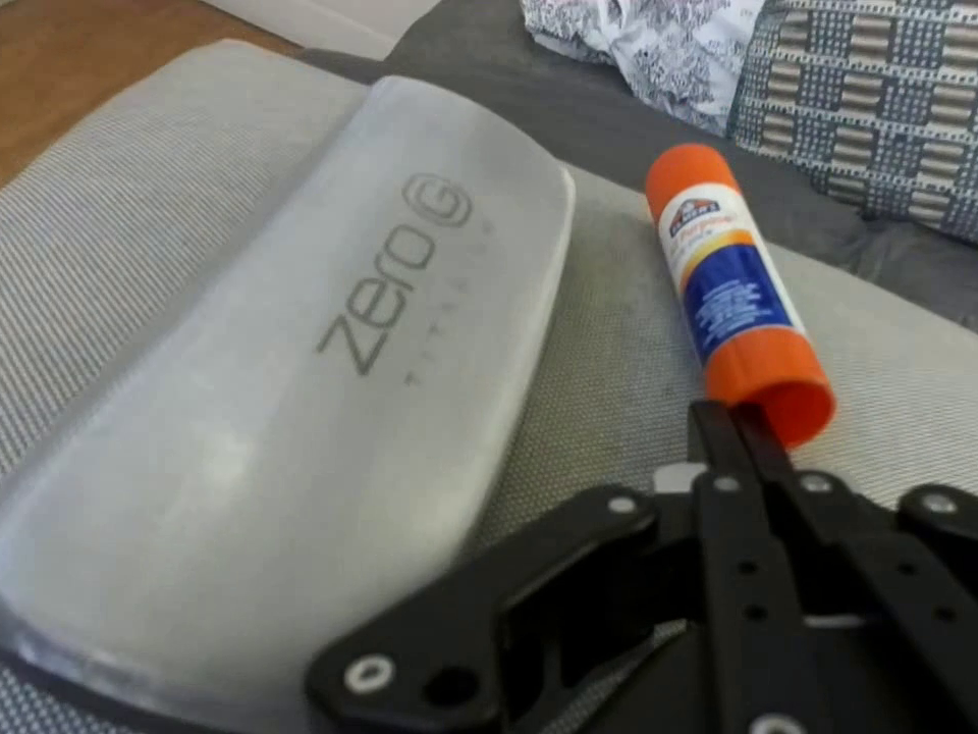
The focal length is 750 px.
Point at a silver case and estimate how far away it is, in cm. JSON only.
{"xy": [292, 409], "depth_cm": 11.6}
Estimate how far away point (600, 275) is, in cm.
21.4
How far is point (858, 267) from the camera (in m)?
0.537
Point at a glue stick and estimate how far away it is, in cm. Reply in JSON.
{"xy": [732, 284], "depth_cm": 18.3}
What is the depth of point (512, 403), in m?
0.142
